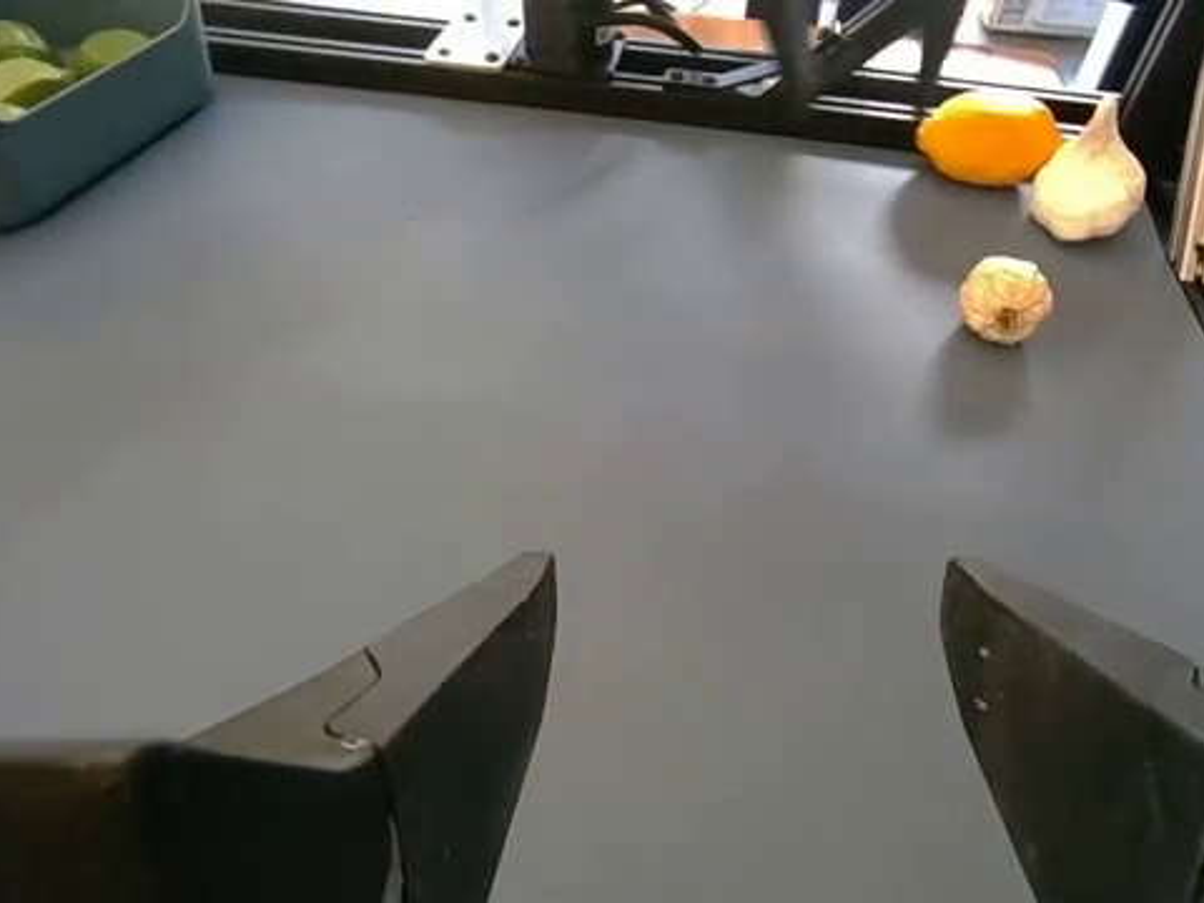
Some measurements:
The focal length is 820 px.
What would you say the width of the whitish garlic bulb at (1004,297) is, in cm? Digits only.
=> 3.9
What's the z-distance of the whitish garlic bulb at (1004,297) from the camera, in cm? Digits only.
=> 36.3
